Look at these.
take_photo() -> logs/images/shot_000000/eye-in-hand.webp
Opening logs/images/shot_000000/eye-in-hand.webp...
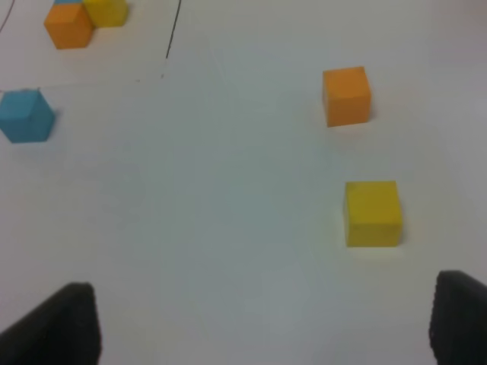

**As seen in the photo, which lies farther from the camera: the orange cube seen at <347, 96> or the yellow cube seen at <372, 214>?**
The orange cube

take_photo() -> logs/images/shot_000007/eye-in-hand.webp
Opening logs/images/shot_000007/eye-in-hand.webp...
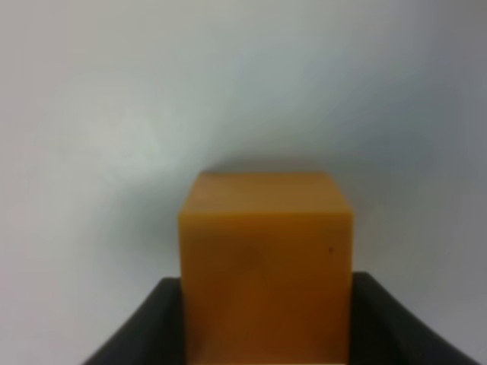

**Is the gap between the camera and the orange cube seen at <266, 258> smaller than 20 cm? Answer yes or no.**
Yes

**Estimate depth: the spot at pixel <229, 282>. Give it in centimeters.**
~11.7 cm

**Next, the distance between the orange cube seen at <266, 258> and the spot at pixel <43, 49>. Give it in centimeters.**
~8.2 cm

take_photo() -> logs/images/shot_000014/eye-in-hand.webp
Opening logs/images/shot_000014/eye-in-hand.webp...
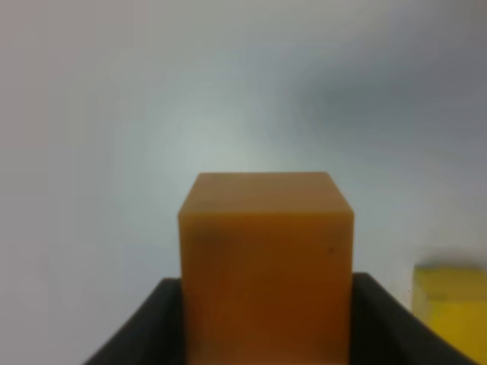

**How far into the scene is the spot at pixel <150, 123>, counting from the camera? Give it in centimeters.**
~25.1 cm

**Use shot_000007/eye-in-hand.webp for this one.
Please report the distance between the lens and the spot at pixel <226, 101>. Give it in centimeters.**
~13.2 cm

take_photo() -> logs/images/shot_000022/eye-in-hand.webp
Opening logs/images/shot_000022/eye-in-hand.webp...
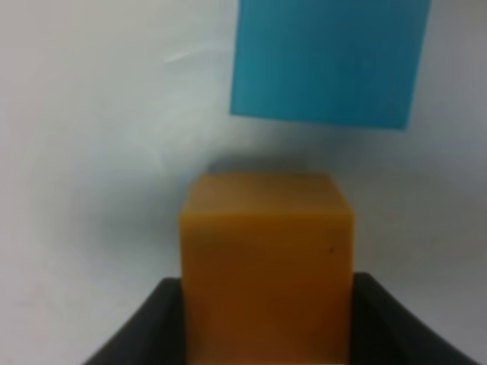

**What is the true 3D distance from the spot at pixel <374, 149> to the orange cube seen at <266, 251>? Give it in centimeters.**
~5.5 cm

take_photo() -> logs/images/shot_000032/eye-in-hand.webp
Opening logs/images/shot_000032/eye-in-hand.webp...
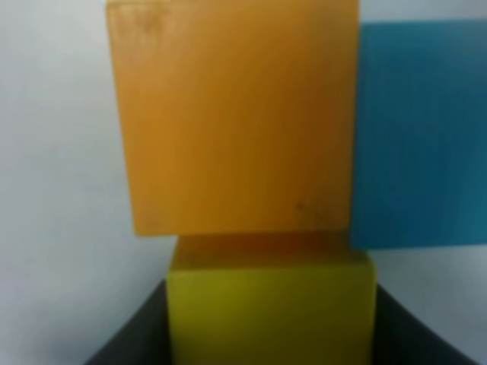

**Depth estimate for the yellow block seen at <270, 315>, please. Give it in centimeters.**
~10.6 cm

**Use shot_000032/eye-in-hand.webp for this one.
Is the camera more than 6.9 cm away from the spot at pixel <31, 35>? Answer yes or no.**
Yes

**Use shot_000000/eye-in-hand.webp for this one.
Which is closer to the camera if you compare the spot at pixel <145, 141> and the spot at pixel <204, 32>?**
The spot at pixel <145, 141>

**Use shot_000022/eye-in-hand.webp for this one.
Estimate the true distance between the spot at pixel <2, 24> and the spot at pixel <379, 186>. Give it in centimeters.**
~12.5 cm

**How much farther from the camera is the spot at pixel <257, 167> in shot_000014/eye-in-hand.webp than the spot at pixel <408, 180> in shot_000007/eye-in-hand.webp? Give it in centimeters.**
11.1 cm

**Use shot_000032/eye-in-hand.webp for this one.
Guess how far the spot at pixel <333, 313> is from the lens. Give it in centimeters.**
~10.7 cm

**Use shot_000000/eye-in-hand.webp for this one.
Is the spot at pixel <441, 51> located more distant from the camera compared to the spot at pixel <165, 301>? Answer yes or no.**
Yes

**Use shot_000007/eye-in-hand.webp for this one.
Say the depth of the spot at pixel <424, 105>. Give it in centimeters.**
~13.1 cm

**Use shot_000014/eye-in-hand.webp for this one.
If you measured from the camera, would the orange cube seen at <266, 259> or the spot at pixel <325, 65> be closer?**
The orange cube seen at <266, 259>

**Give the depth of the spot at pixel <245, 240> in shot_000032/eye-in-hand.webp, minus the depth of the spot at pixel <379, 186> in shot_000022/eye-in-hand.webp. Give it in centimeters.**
-3.6 cm

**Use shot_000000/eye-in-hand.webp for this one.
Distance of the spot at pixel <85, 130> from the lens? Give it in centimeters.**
~46.2 cm

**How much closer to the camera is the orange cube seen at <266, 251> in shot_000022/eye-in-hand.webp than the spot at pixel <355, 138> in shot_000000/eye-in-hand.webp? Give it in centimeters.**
32.7 cm

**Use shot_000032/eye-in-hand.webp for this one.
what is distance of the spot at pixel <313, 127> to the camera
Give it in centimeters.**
~9.3 cm

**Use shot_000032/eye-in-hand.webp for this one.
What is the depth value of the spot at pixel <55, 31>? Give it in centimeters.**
~12.1 cm

